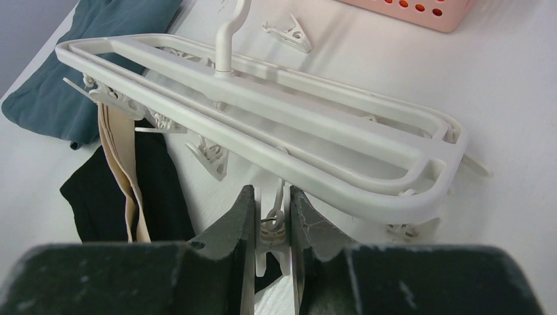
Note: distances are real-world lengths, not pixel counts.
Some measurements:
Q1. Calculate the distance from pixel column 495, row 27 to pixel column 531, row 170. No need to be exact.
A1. ~125 millimetres

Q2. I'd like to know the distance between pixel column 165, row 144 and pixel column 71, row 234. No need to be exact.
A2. ~152 millimetres

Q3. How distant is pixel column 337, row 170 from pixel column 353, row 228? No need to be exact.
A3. ~106 millimetres

